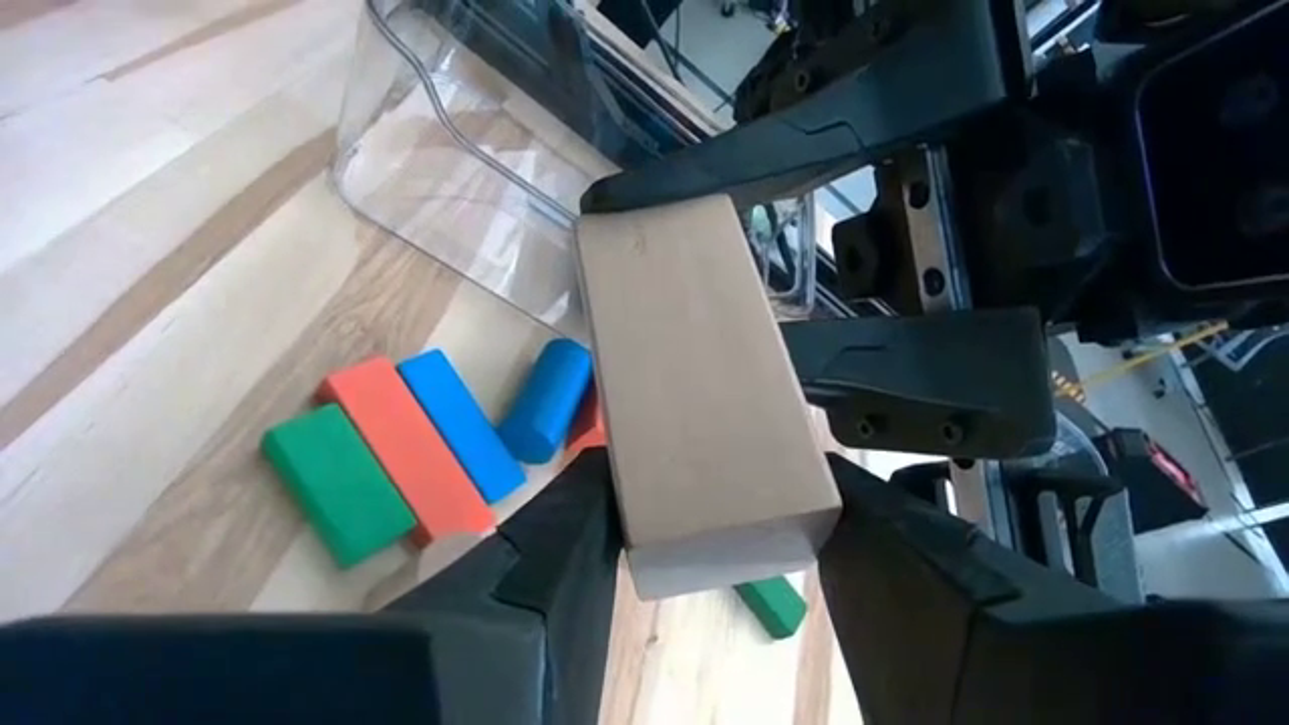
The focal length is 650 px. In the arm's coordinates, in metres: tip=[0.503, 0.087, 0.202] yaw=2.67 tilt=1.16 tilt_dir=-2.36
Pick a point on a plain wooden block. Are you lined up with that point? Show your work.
Plain wooden block: at (701, 393)
Going straight down, the gripper lands at: (718, 477)
Gap right in the picture: about -0.013 m
Gap up in the picture: about 0.004 m
Picture right, in the arm's axes = (cos(yaw), sin(yaw)) = (cos(2.67), sin(2.67)) = (-0.891, 0.454)
Picture up, in the arm's axes = (-sin(yaw), cos(yaw)) = (-0.454, -0.891)
Move = gap right * picture right + gap up * picture up = -0.013 * (-0.891, 0.454) + 0.004 * (-0.454, -0.891) = (0.010, -0.009) m
New position = tip + move = (0.503, 0.087) + (0.010, -0.009) = (0.513, 0.078) m
Distance to move = sqrt(0.010^2 + (-0.009)^2) = 0.013 m
Lined up (within 0.02 m)? 0.013 < 0.02, so yes
